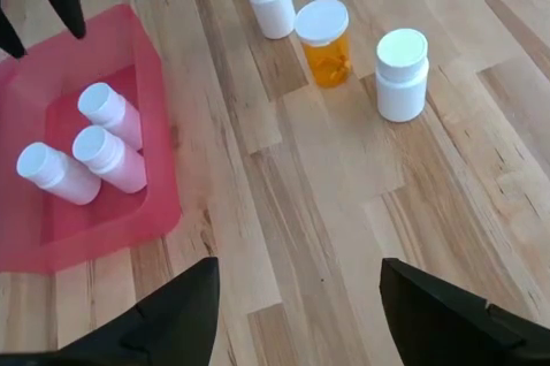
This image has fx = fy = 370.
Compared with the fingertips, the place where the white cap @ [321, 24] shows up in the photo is higher.
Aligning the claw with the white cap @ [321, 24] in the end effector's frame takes 0.03 m right and 0.09 m up.
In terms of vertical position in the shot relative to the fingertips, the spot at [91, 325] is further down.
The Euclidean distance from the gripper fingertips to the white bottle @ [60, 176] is 0.32 m.
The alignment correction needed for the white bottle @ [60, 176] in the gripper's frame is 0.21 m left and 0.04 m down.
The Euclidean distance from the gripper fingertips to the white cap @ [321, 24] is 0.26 m.
